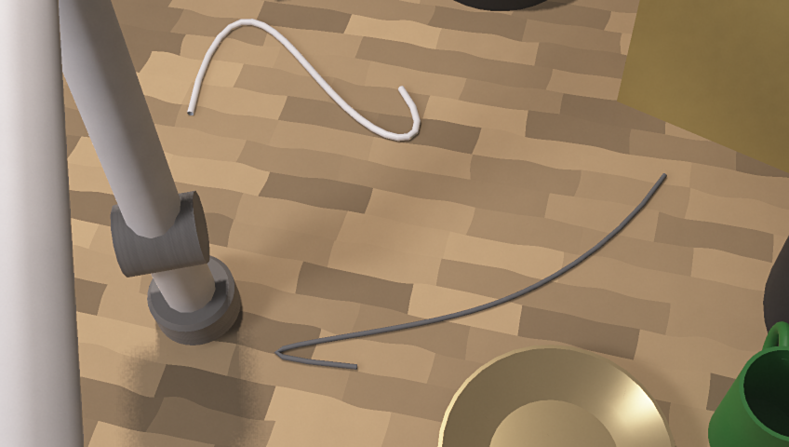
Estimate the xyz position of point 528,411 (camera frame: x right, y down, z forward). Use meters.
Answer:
(0.106, 0.148, 0.766)

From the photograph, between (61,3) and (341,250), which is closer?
(61,3)

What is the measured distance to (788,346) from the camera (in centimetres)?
68.4

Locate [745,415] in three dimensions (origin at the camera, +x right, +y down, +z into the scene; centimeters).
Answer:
(24.1, 13.2, 66.5)

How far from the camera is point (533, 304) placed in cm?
81.8

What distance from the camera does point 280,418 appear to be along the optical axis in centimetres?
77.8

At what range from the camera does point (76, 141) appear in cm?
93.4

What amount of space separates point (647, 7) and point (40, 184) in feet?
1.881

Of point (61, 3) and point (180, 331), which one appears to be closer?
point (61, 3)

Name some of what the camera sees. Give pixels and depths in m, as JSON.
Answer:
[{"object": "mug", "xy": [759, 397], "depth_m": 0.758}]

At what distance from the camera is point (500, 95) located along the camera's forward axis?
36.81 inches

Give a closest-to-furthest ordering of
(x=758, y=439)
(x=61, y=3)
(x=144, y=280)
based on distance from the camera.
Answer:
(x=61, y=3) → (x=758, y=439) → (x=144, y=280)

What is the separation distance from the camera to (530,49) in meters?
0.963

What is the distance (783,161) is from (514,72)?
262 millimetres

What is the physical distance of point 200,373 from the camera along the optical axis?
80.1 cm

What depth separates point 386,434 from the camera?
2.514ft

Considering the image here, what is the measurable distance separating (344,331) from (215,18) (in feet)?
1.269

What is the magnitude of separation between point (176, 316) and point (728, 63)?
50.2 centimetres
